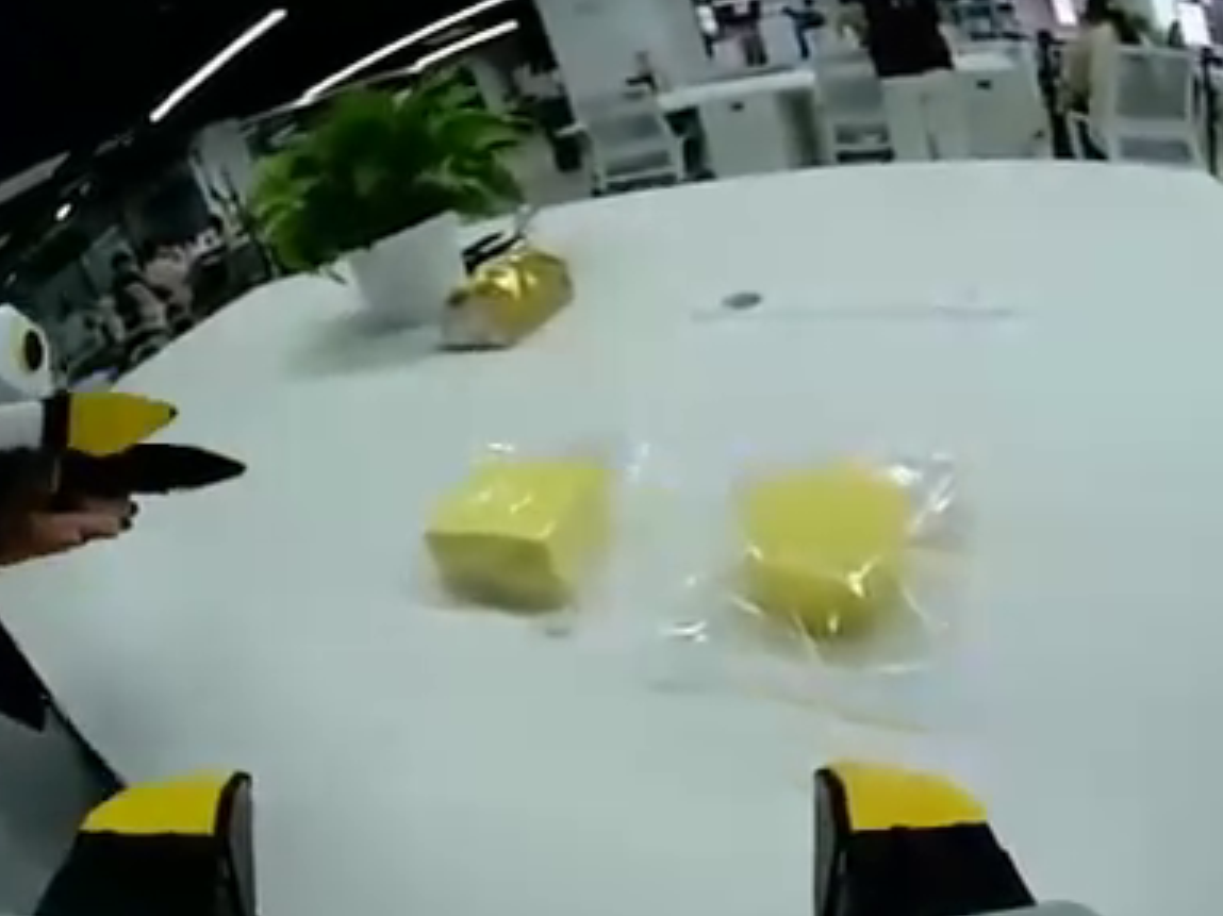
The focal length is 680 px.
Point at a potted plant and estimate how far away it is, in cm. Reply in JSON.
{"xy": [375, 189], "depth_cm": 72.8}
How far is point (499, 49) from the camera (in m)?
4.741
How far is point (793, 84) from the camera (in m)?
2.624
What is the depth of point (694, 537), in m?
0.359
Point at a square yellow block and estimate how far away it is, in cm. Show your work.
Pixel: (515, 534)
Edge pixels: (426, 534), (608, 534)
Apparent size = 608 − 426 = 182 px
Physical size ≈ 10.0 cm
Distance = focal length × physical size ÷ apparent size = 680 × 10.0 ÷ 182 = 37.4 cm
